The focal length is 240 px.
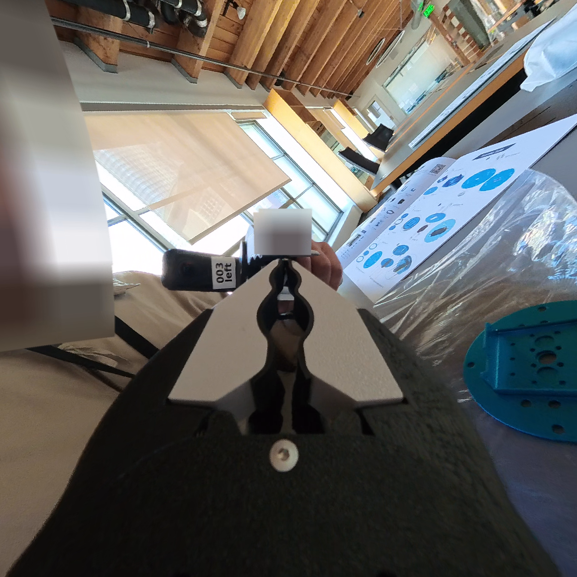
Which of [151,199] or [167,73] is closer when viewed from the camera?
[151,199]

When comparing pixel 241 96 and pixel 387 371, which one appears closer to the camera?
pixel 387 371

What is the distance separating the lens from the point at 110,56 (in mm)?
2272

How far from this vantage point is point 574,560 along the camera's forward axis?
0.259 feet

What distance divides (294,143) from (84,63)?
10.436ft

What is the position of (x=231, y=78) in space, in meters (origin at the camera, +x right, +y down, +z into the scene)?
(-0.964, -3.528, 4.075)

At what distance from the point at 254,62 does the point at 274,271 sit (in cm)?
576.0

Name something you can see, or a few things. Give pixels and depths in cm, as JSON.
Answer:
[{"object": "bracket", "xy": [524, 377], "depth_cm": 12.4}, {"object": "grey table", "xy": [530, 499], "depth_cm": 9.5}, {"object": "printed instruction sheet", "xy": [437, 212], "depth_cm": 35.2}]

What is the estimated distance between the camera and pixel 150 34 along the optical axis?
103.87 inches

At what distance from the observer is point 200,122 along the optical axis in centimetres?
298.4

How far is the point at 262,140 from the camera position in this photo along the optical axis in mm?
4464

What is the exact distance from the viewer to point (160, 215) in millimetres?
2024

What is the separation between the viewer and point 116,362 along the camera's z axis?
28.0cm

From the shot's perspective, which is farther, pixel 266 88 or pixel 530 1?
pixel 266 88

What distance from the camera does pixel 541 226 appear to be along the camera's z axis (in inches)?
6.61

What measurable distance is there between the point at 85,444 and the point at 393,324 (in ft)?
1.027

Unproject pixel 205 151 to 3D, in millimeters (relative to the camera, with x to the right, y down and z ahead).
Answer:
(-949, -1576, 2775)

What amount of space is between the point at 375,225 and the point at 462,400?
0.417 metres
